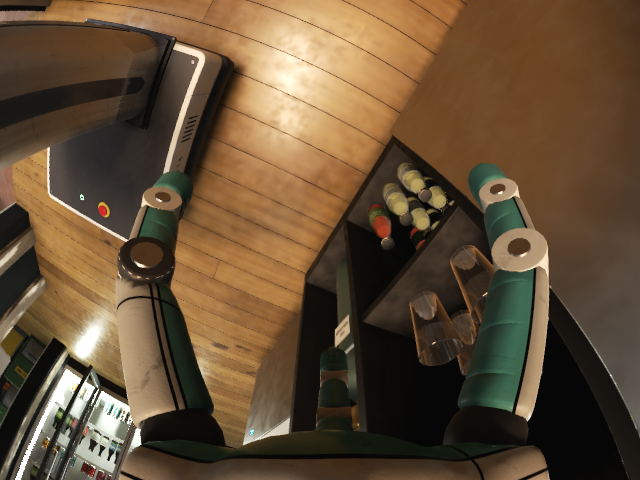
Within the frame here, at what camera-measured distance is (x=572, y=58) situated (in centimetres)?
16.0

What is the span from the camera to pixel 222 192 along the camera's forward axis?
864 mm

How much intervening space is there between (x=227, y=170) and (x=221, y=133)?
0.122 m

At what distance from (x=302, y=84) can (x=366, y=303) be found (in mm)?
600

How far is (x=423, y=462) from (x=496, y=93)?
422 millimetres

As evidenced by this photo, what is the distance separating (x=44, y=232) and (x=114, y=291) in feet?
1.853

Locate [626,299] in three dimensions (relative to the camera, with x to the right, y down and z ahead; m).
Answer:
(0.185, 0.036, 0.088)

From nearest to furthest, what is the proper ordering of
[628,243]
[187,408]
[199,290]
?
[187,408], [628,243], [199,290]

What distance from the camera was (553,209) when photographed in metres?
0.169

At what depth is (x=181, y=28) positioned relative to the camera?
0.578m

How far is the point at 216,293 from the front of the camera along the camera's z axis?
1.101 m

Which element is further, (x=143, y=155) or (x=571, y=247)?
(x=143, y=155)

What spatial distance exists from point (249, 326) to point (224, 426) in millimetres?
1627

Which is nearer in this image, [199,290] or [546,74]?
[546,74]

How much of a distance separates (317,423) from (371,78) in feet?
2.593

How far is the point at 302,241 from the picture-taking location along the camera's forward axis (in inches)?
37.58

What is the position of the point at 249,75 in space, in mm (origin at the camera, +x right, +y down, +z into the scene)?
(-201, -469, 671)

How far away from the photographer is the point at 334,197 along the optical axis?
86.6cm

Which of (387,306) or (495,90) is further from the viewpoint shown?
(387,306)

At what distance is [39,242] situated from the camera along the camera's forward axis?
100.8cm

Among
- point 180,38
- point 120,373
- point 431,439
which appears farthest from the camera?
point 120,373

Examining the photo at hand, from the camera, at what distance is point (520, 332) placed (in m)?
0.047

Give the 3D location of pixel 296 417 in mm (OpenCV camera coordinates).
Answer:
(-54, 410, 544)
